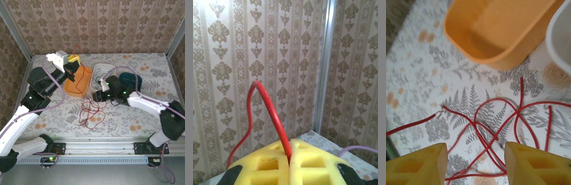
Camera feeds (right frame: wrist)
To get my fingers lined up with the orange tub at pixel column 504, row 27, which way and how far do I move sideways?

Right 2 inches

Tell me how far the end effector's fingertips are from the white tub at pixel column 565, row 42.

About 7 inches

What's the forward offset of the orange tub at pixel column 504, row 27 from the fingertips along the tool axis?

About 9 inches

